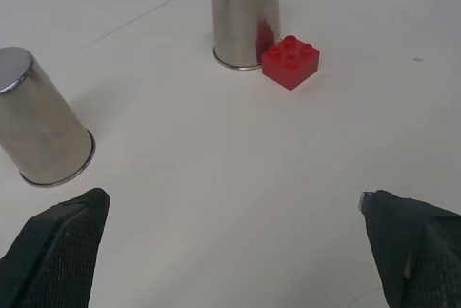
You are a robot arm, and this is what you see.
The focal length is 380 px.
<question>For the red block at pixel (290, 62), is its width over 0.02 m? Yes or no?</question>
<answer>yes</answer>
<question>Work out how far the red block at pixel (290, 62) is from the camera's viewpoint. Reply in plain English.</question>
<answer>About 0.276 m from the camera.</answer>
